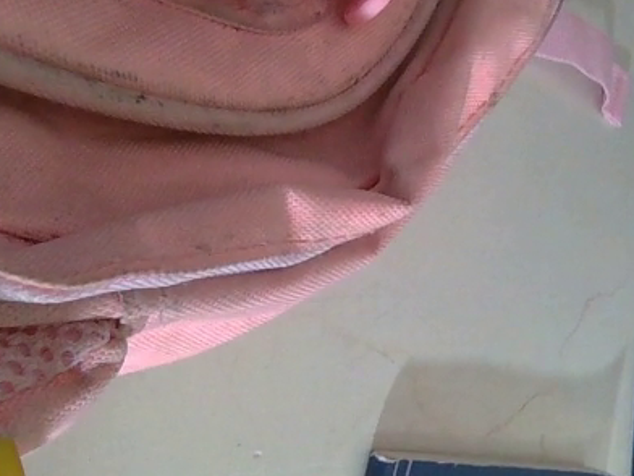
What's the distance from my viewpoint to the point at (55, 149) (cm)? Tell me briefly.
Roughly 12.9 centimetres.
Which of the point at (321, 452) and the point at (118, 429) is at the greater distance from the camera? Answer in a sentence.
The point at (321, 452) is further.
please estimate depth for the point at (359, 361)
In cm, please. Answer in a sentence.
The point at (359, 361) sits about 20.1 centimetres away.
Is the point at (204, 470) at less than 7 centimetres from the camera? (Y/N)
N
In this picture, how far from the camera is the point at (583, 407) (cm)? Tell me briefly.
Roughly 27.6 centimetres from the viewpoint.
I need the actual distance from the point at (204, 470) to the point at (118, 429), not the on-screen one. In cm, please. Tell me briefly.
Close to 2.7 centimetres.
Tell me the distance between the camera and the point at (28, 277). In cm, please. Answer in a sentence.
Its depth is about 11.3 centimetres.
